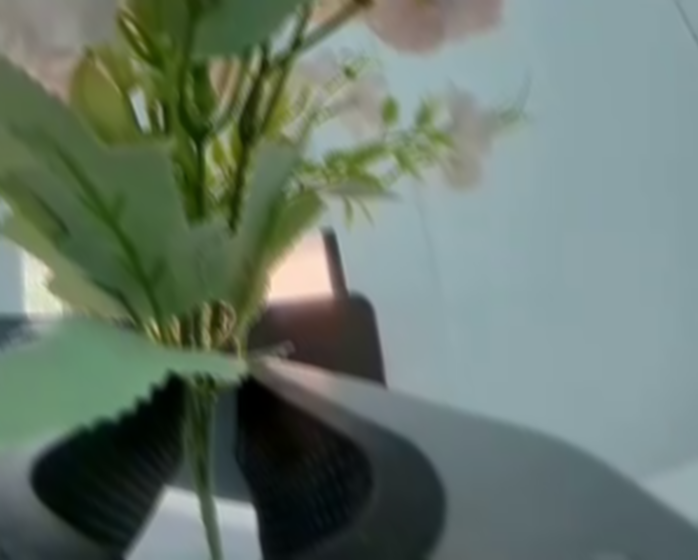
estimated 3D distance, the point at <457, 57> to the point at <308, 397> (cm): 41.4
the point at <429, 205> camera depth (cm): 39.3
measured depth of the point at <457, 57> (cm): 36.7
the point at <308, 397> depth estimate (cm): 9.0
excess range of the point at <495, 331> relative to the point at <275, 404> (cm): 31.1
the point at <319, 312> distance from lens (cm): 33.6
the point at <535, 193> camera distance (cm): 38.1
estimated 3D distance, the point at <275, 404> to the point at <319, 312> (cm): 24.4
